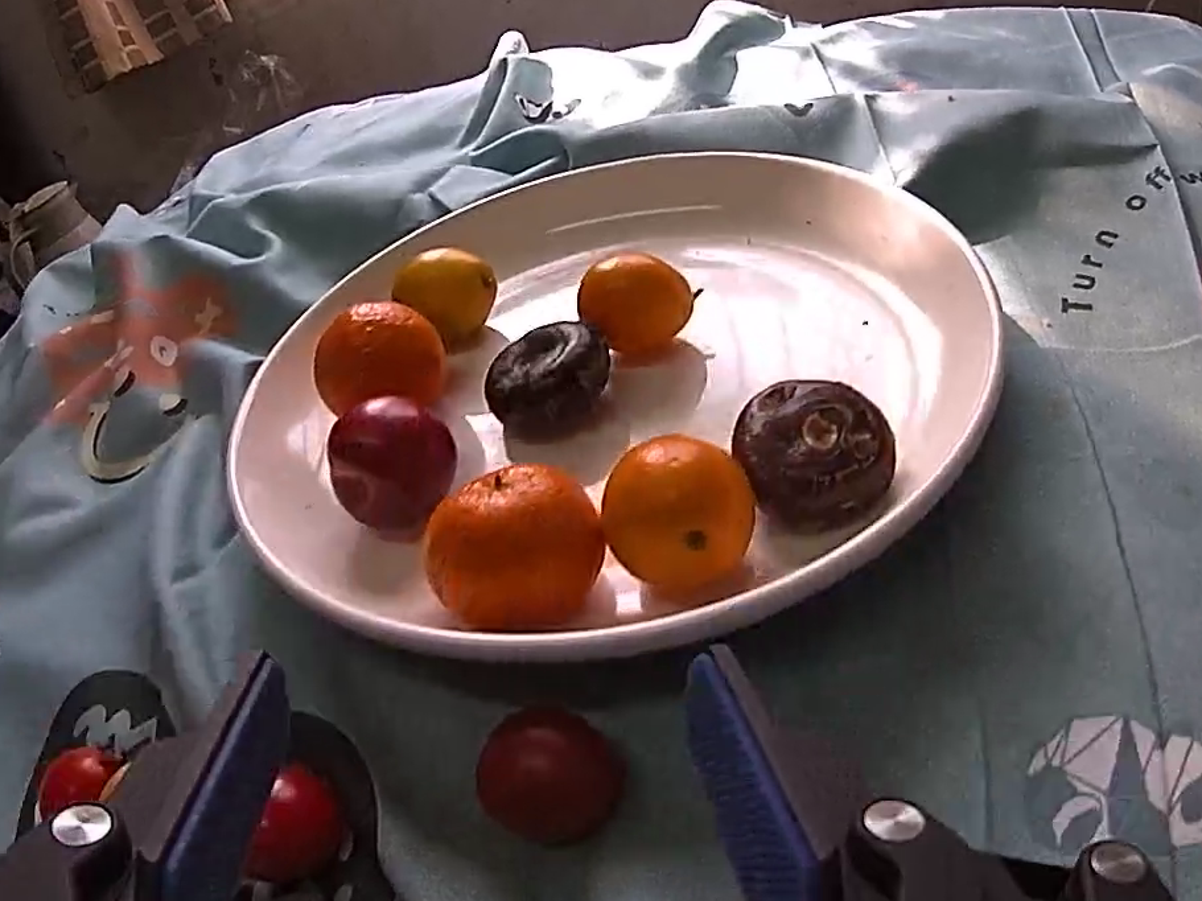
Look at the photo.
To get to the dark wrinkled fruit seen at x=543, y=386 in this view, which way must the white plate seen at x=822, y=272 slide, left or right?
Answer:
left
Does the width of the dark wrinkled fruit seen at x=543, y=386 exceed 7 cm? (Y/N)
Answer:
N
Horizontal position check: is the yellow fruit seen at x=448, y=284 right or left of the white plate seen at x=822, y=272 in the image?
Answer:
left
